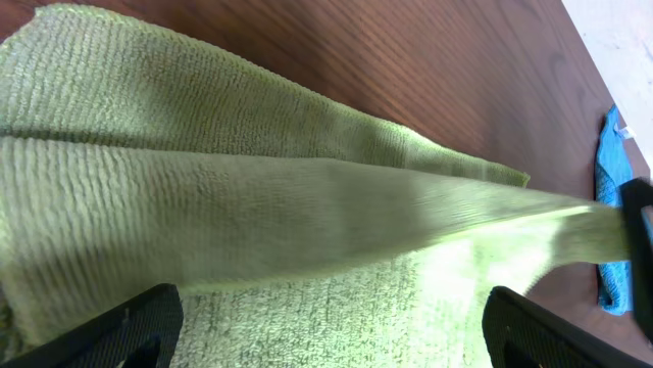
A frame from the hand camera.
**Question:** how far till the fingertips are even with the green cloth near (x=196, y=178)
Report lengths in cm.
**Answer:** The green cloth near (x=196, y=178): 3.5 cm.

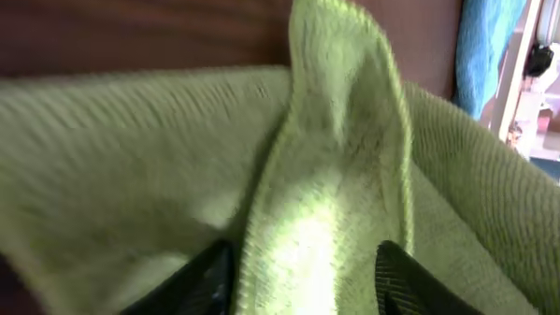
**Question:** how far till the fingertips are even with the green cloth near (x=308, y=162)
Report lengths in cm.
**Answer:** The green cloth near (x=308, y=162): 2.2 cm.

